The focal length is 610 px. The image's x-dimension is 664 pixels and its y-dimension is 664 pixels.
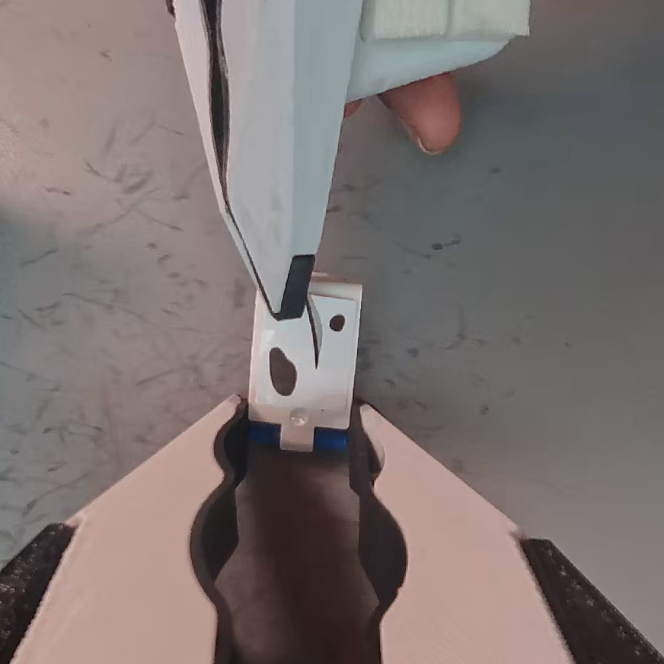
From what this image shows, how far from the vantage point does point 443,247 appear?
17.8 cm

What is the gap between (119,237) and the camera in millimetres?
172

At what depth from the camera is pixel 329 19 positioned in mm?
108

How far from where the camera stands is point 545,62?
0.208 meters

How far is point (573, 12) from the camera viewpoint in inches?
8.53

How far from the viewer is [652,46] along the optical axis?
21.3 centimetres

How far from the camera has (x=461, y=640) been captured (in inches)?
2.80

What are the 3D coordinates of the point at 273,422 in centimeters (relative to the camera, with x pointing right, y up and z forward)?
(-1.4, -2.3, 14.3)

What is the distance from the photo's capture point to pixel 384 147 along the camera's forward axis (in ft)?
0.625

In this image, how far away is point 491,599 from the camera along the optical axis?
7.8 centimetres
